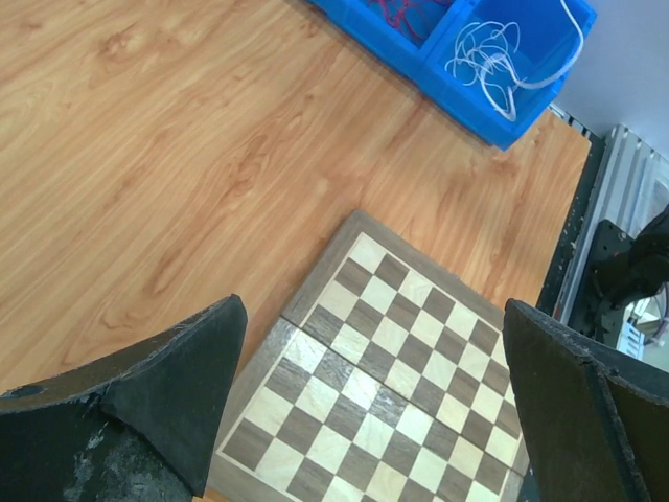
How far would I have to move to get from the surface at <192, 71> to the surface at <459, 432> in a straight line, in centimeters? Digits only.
46.8
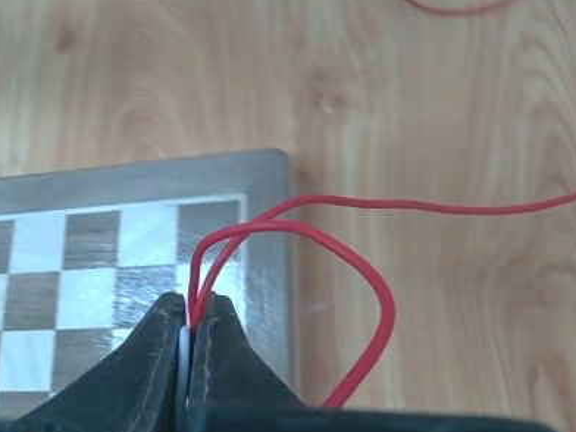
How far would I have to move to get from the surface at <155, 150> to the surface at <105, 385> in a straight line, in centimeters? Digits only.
26.9
